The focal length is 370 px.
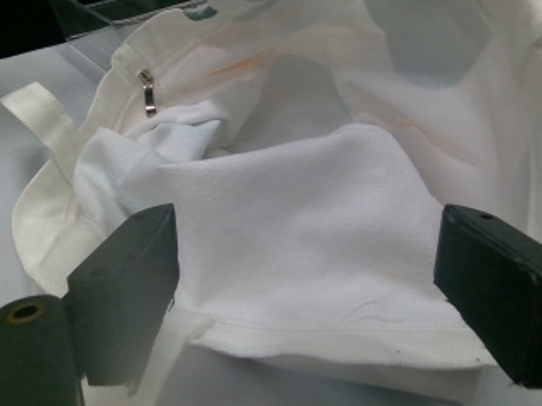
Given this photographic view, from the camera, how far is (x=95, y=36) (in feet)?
1.34

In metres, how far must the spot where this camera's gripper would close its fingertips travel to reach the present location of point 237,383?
0.11

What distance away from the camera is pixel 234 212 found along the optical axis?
0.598 ft

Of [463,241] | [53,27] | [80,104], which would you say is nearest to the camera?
[463,241]

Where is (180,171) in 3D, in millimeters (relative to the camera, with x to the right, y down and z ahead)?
(-44, -15, 181)

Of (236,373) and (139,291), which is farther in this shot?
(236,373)

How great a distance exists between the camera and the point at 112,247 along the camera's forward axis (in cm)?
7.1

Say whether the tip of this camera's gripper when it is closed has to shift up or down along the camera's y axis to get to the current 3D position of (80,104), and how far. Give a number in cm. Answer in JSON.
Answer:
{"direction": "up", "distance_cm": 10.9}

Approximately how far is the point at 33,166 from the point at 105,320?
1.021ft

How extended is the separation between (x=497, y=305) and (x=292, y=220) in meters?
0.12

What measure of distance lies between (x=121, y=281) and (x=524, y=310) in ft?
0.23

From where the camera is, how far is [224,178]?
0.588 ft

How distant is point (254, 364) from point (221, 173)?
96 mm

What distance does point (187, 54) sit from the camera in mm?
265

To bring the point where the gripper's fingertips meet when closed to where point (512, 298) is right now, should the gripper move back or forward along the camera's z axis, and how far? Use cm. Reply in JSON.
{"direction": "back", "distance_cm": 4.3}

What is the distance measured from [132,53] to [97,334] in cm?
25.3

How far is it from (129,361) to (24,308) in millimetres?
19

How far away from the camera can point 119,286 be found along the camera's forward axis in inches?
2.39

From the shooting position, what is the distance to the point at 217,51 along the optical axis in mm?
258

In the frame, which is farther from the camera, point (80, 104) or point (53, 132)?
point (80, 104)

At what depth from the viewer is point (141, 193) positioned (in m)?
0.19

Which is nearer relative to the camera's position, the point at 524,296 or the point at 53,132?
the point at 524,296

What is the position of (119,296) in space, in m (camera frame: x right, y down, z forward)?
(-0.025, 0.016, 0.061)

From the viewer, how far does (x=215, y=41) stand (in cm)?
25.6

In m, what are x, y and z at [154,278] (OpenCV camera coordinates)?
(-0.024, 0.016, 0.076)

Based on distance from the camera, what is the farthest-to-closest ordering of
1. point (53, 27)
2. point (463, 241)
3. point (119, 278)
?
point (53, 27), point (463, 241), point (119, 278)

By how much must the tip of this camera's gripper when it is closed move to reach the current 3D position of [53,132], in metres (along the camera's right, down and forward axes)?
(-0.139, -0.048, 0.107)
